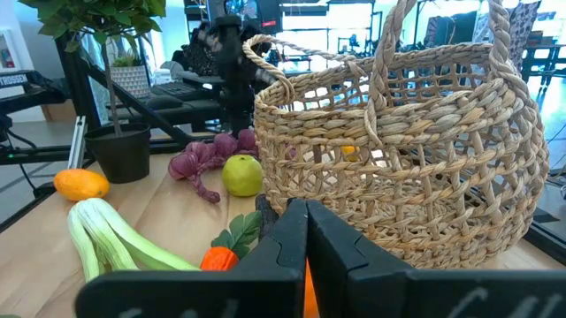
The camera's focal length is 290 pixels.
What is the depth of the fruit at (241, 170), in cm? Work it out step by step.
Physical size ≈ 7.3 cm
Opposite edges: (241, 155), (241, 196)
Size in the image = 196 - 155 = 41 px
Distance = focal length × physical size / size in the image = 290 × 7.3 / 41 = 51.6 cm
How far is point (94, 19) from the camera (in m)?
0.470
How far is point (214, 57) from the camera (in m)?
0.558
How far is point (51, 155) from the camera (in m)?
0.728
